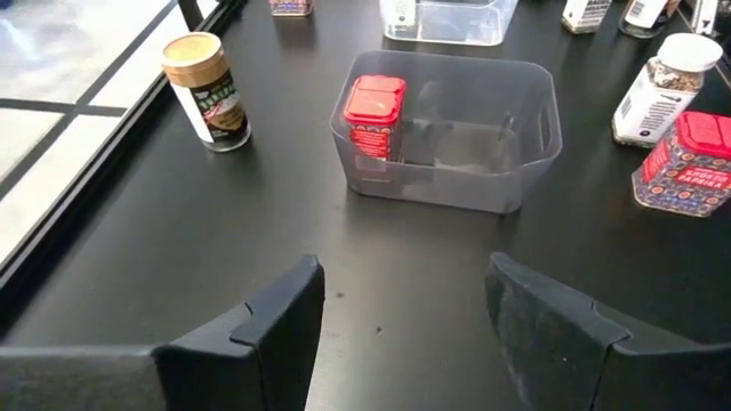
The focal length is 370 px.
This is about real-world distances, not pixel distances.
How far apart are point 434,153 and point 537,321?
0.348 metres

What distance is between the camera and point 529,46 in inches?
21.11

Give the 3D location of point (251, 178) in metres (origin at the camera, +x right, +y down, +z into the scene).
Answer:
(-0.128, -0.033, 0.404)

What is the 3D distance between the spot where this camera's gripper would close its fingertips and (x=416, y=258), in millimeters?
233

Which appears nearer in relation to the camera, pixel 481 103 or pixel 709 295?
pixel 709 295

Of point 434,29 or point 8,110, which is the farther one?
point 8,110

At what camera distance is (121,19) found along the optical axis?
242.0 centimetres

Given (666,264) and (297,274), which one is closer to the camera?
(297,274)

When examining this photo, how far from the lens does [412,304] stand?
314mm

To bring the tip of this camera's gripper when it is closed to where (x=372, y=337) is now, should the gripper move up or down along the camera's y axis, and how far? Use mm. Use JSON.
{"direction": "down", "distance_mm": 85}

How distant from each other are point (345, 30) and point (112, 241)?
1.438ft

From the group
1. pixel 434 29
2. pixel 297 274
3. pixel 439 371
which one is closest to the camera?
pixel 297 274

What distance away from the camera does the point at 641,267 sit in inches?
12.80

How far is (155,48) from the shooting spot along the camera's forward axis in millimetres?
2199

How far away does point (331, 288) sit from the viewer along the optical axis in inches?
12.80

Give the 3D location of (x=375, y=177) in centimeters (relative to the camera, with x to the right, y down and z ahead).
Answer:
(0.6, -3.0, 35.4)

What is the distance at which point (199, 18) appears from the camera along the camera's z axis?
25.36 inches

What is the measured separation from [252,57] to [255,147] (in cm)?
19.2

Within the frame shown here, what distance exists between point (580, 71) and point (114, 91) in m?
2.256

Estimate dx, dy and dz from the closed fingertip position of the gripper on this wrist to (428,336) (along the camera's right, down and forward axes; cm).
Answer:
(3.8, 8.3, 18.8)

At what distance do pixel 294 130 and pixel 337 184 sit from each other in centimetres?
10.3

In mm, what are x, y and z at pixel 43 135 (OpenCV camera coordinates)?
(-1588, -360, 1788)

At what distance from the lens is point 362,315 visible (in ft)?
1.015

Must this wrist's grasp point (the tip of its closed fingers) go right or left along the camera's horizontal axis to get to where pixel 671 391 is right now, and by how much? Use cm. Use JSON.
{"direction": "right", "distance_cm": 2.9}

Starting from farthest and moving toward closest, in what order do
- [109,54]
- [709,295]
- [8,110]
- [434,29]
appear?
1. [109,54]
2. [8,110]
3. [434,29]
4. [709,295]

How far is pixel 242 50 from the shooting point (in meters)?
0.556

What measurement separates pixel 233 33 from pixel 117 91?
1.820 m
